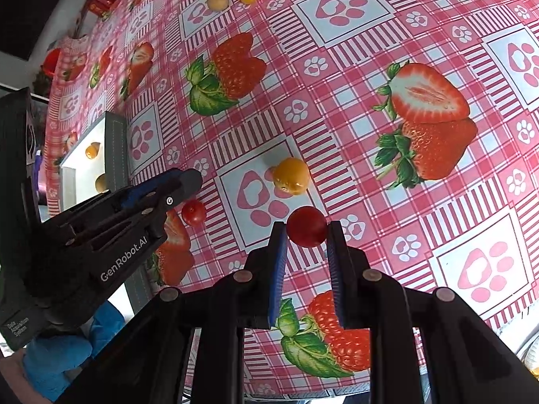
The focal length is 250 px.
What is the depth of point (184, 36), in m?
0.24
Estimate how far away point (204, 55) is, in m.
0.22
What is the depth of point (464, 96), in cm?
14.7
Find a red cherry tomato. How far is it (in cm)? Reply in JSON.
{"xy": [306, 226], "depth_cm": 12.0}
